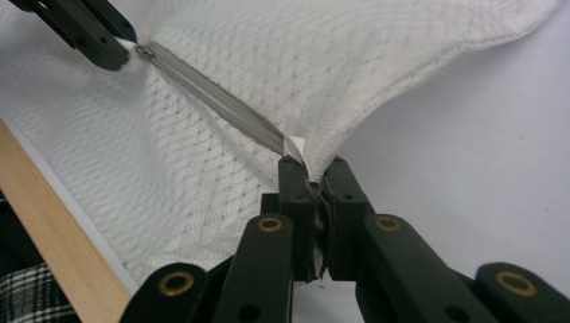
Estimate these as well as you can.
Estimate depth: the spot at pixel [81, 267]. In inches, please.

about 6.4 in

If I drew a straight line from the spot at pixel [49, 113] to the spot at pixel [385, 115], how long would it be (inches)?

about 9.2 in

From this vantage point, how far off is the spot at pixel [66, 261] (inches)?

about 6.6 in

The spot at pixel [351, 158] closer than 3.2 in to the lens?

no

Estimate depth: the spot at pixel [385, 115]. In inches, please.

about 6.2 in

